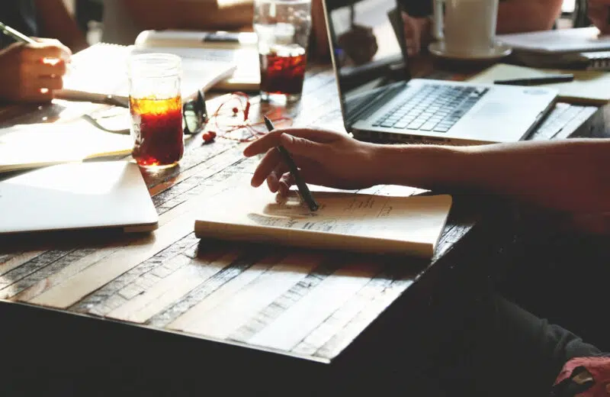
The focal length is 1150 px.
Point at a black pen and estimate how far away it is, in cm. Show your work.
Location: (294, 172)
Edges: (264, 116), (315, 210)
Apparent size = √((315 - 264)² + (210 - 116)²) = 107 px
Actual size ≈ 11.0 cm
Distance = focal length · actual size / apparent size = 1150 · 11.0 / 107 = 118.2 cm
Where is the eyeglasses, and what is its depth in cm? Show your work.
Location: (118, 114)
Edges: (83, 118), (207, 114)
Apparent size = √((207 - 83)² + (118 - 114)²) = 124 px
Actual size ≈ 15.5 cm
Distance = focal length · actual size / apparent size = 1150 · 15.5 / 124 = 143.8 cm
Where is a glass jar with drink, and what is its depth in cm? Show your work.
Location: (156, 108)
Edges: (153, 53), (158, 166)
Apparent size = √((158 - 153)² + (166 - 53)²) = 113 px
Actual size ≈ 12.9 cm
Distance = focal length · actual size / apparent size = 1150 · 12.9 / 113 = 131.3 cm
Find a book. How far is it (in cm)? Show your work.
Location: (329, 221)
Edges: (197, 217), (444, 226)
Apparent size = √((444 - 197)² + (226 - 217)²) = 247 px
Actual size ≈ 24.3 cm
Distance = focal length · actual size / apparent size = 1150 · 24.3 / 247 = 113.1 cm
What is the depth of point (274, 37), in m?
1.59
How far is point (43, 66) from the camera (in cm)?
151.8
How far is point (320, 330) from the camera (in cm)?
98.6
